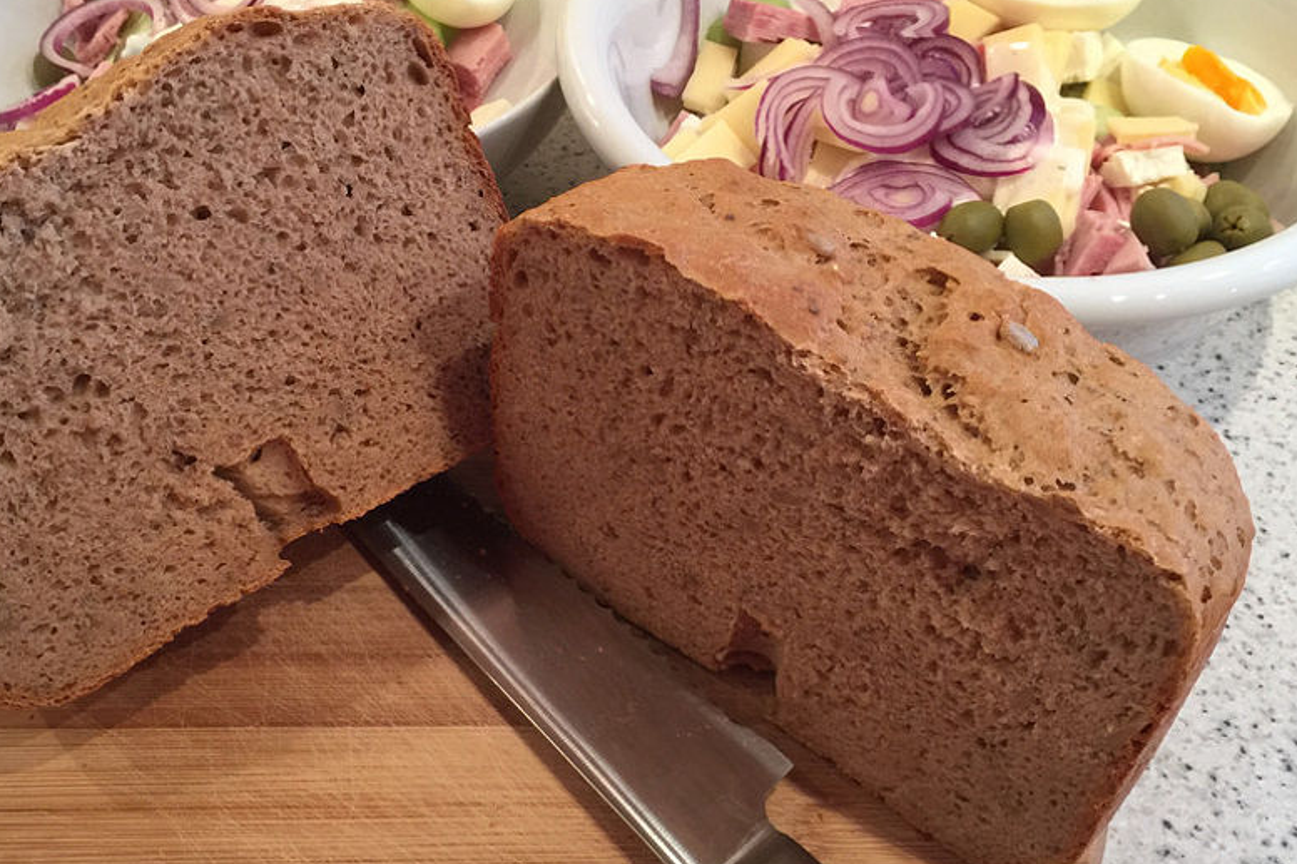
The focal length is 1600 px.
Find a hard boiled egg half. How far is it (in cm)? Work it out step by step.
Position in the image: (1204, 94)
Endpoints: (1124, 59), (1281, 129)
Size in pixels = sqrt((1281 - 1124)^2 + (129 - 59)^2) = 172 px
True size ≈ 5.3 cm
Depth = focal length * true size / size in pixels = 1600 * 5.3 / 172 = 49.3 cm
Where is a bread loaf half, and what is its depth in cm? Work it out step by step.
Position in the image: (868, 490)
Endpoints: (507, 229), (1169, 711)
Size in pixels = sqrt((1169 - 507)^2 + (711 - 229)^2) = 819 px
True size ≈ 18.0 cm
Depth = focal length * true size / size in pixels = 1600 * 18.0 / 819 = 35.2 cm
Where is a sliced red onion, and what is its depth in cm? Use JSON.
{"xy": [686, 29], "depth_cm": 53.0}
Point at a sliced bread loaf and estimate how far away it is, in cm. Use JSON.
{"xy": [142, 345], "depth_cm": 36.9}
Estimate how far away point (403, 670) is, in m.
0.402
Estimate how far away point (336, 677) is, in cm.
40.1
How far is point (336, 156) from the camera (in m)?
0.375
